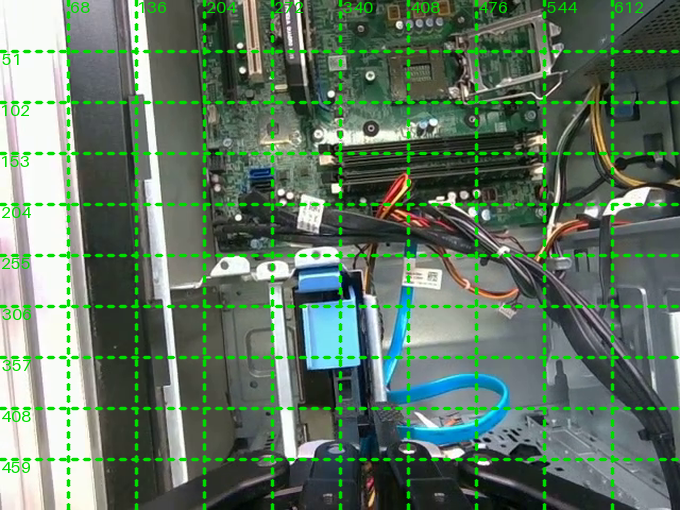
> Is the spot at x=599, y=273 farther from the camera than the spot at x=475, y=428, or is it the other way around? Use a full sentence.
Checking the spot at x=599, y=273 against the spot at x=475, y=428, the farther from the camera turns out to be the spot at x=599, y=273.
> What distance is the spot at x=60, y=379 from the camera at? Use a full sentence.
By my estimate, the spot at x=60, y=379 is 32.1 centimetres from the camera.
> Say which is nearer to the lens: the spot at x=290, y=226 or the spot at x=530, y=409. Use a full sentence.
Of the two, the spot at x=290, y=226 and the spot at x=530, y=409, the one nearest the camera is the spot at x=290, y=226.
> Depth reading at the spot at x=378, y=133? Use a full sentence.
The photo places the spot at x=378, y=133 at a depth of 30.9 centimetres.
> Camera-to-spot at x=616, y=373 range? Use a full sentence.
The camera is separated from the spot at x=616, y=373 by 19.6 centimetres.
